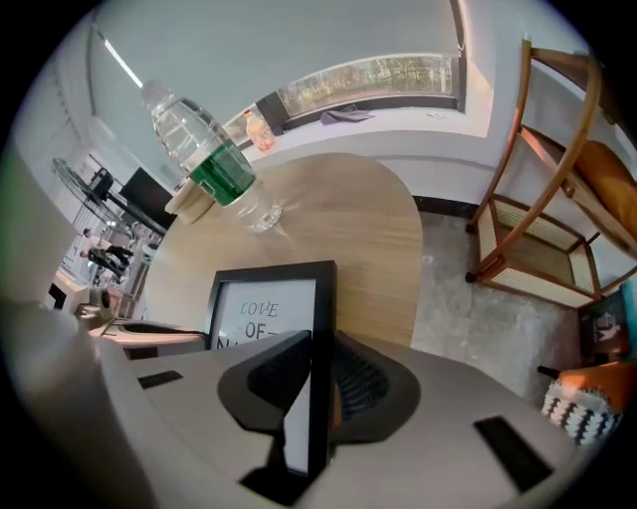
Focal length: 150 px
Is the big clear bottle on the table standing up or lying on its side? The bottle is standing upright.
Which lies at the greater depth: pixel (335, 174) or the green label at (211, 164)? Pixel (335, 174)
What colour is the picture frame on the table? The picture frame is black.
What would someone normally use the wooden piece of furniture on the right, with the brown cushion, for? Sitting on
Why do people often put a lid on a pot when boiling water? To keep heat in so it boils faster
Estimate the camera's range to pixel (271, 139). 68.1 centimetres
